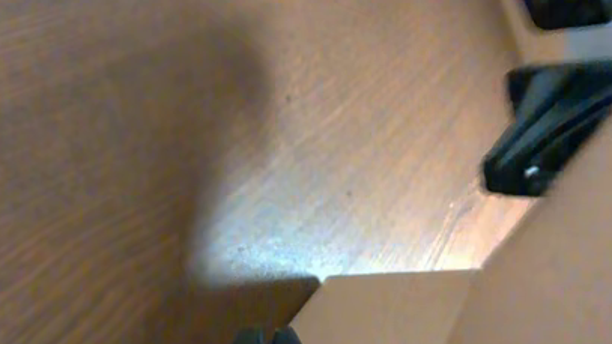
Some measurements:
[INFO] the surface at x=584, y=114/the surface at x=14, y=143 closer to camera: the surface at x=14, y=143
[INFO] more distant of the surface at x=169, y=320 / the surface at x=469, y=2: the surface at x=469, y=2
[INFO] distance camera to the surface at x=345, y=293: 28.1 cm
[INFO] the surface at x=271, y=105 distance from lens: 31.8 cm
